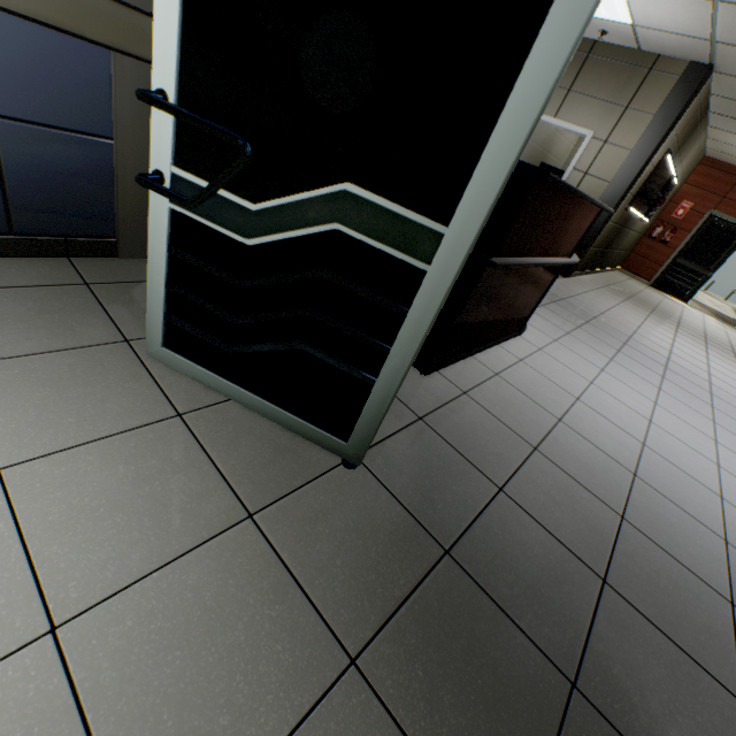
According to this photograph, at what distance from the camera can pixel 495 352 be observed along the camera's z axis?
116 inches

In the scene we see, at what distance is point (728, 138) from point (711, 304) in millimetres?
17718

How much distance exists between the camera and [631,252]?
437 inches

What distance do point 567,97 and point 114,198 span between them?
294 inches

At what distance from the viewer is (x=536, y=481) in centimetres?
184

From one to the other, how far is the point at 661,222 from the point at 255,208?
13339 millimetres

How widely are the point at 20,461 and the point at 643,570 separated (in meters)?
2.36

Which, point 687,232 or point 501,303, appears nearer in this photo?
point 501,303

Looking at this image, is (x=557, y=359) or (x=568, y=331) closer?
(x=557, y=359)

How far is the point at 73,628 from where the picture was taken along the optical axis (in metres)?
0.84

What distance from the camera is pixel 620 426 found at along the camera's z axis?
2680mm

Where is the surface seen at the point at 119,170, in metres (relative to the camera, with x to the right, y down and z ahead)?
(-1.26, -1.00, 1.87)

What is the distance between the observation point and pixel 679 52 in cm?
518

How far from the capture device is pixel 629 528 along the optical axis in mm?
1801

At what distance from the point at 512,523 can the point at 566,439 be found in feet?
3.12

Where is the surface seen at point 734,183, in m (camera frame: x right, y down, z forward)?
(9.41, -4.74, 9.45)

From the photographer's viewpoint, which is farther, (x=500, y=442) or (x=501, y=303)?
(x=501, y=303)

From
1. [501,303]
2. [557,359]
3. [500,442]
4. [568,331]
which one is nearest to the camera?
[500,442]

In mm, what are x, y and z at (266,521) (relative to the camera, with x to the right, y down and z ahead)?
(-329, 497, 1191)

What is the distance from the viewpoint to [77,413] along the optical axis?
1261 mm

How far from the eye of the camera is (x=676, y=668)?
1.29m

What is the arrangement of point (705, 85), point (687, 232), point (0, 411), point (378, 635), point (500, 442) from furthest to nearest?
1. point (687, 232)
2. point (705, 85)
3. point (500, 442)
4. point (0, 411)
5. point (378, 635)

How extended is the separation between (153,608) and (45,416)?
75 cm
